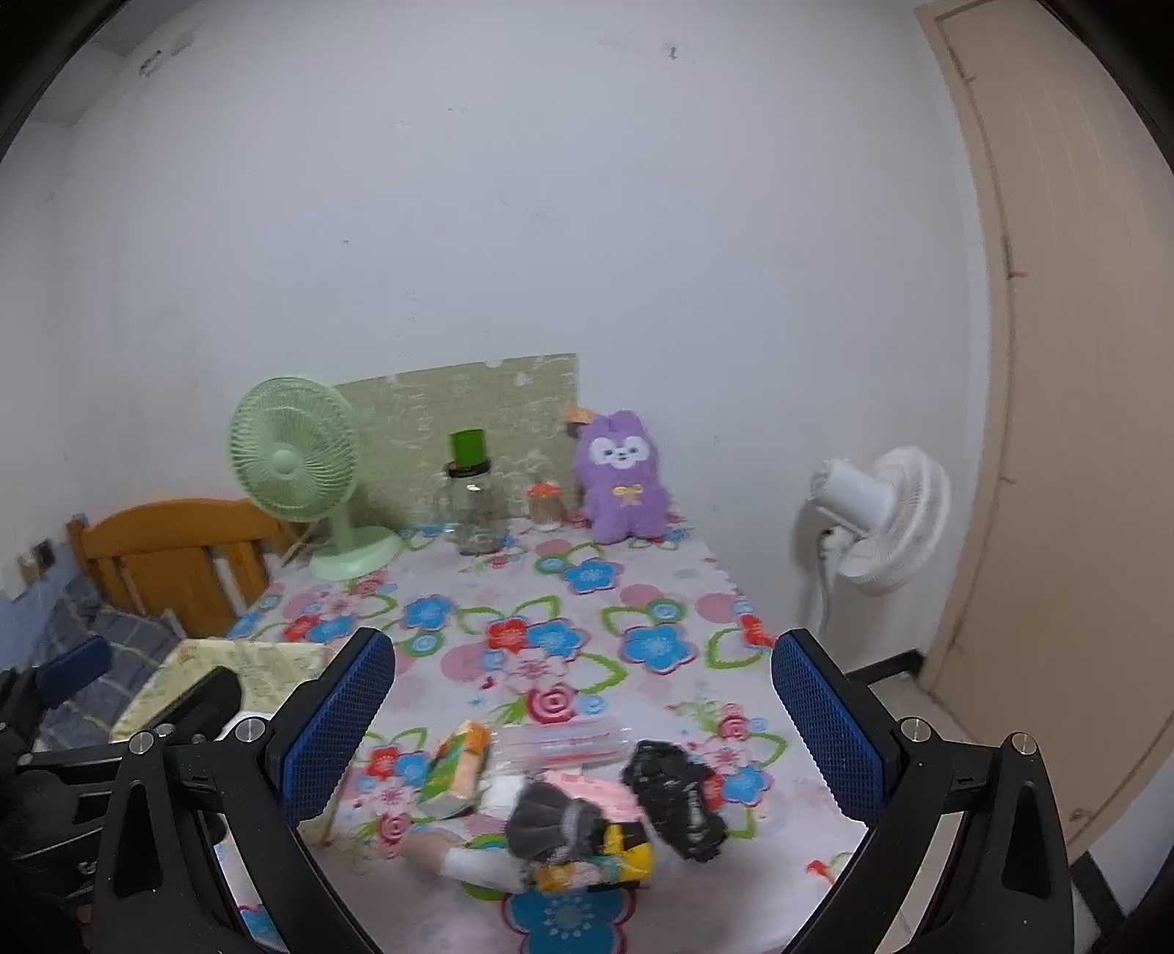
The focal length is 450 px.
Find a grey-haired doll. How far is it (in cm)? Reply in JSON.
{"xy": [558, 823], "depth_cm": 22.0}
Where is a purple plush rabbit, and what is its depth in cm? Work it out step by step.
Pixel: (624, 478)
Edges: (576, 483), (659, 470)
Apparent size = √((659 - 576)² + (483 - 470)²) = 84 px
True size ≈ 13.3 cm
Depth = focal length × true size / apparent size = 450 × 13.3 / 84 = 71.2 cm
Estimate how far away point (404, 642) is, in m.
0.484
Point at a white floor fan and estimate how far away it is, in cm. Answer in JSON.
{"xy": [881, 522], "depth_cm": 67.5}
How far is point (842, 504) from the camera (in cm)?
68.9
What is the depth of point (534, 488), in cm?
71.7
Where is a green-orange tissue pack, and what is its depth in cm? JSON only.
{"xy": [456, 771], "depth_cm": 26.5}
